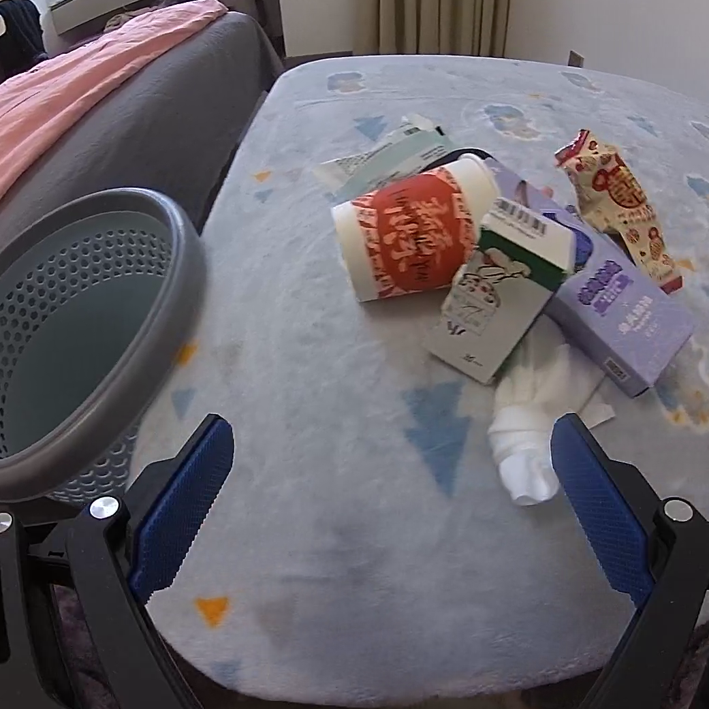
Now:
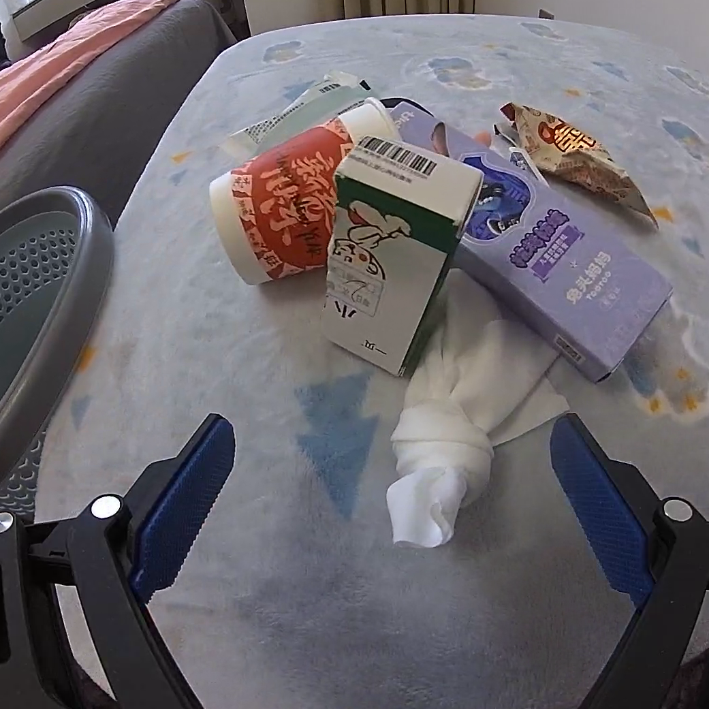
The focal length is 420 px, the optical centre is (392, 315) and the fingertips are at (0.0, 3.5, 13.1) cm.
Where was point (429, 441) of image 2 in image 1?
[524, 431]
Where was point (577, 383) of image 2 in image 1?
[619, 397]
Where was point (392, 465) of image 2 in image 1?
[487, 454]
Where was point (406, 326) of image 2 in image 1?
[505, 345]
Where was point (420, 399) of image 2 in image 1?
[509, 402]
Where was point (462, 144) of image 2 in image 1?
[538, 199]
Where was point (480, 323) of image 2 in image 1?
[551, 345]
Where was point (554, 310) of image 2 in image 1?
[609, 338]
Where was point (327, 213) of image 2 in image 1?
[439, 250]
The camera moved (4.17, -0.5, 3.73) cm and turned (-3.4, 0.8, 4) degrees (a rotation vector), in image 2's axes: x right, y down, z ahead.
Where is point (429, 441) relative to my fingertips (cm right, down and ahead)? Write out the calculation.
Match in image 1: (524, 431)
Lens distortion: too large to triangulate
Depth ≈ 12.2 cm
Right of the camera = (x - centre x) * depth / focal length = (429 - 392) * 12.2 / 420 = 1.1 cm
Down from the camera = (y - centre y) * depth / focal length = (441 - 315) * 12.2 / 420 = 3.7 cm
From the fingertips = (right, down, depth) - fingertips = (1.1, 3.7, 12.2) - (0.0, 3.5, 13.1) = (1.1, 0.2, -0.9) cm
Between the fingers? yes
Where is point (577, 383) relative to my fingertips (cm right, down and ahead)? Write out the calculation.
Match in image 1: (619, 397)
Lens distortion: too large to triangulate
Depth ≈ 15.8 cm
Right of the camera ≈ 7.5 cm
Down from the camera ≈ 2.8 cm
From the fingertips = (right, down, depth) - fingertips = (7.5, 2.8, 15.8) - (0.0, 3.5, 13.1) = (7.5, -0.7, 2.7) cm
Between the fingers? no
